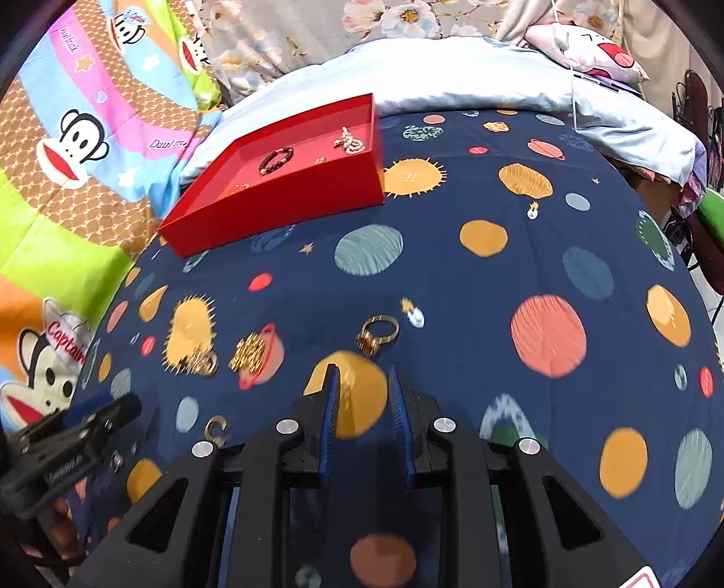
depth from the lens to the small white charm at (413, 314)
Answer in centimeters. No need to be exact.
16 centimeters
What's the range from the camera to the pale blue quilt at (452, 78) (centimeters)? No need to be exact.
36 centimeters
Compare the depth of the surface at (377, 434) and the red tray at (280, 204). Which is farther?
the red tray at (280, 204)
